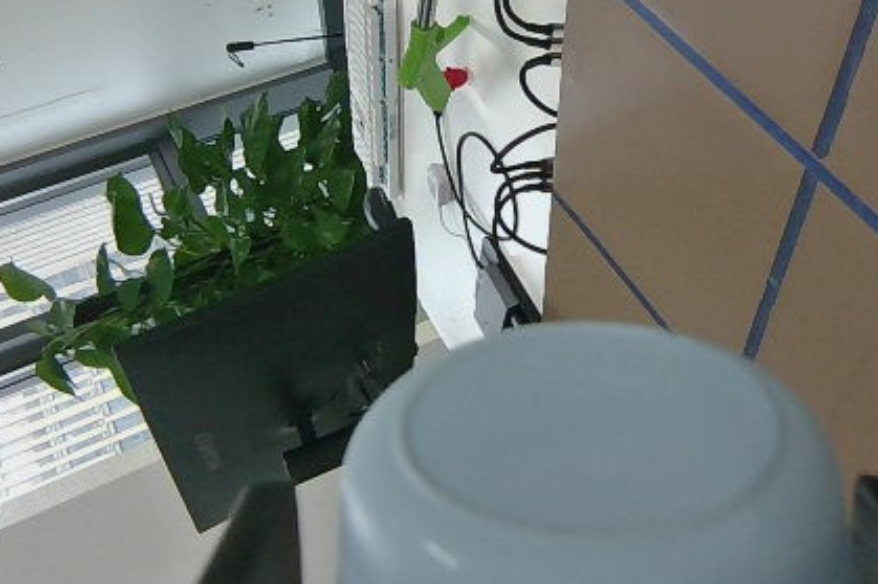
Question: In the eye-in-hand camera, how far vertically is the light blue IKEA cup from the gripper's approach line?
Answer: Up: 2.4 cm.

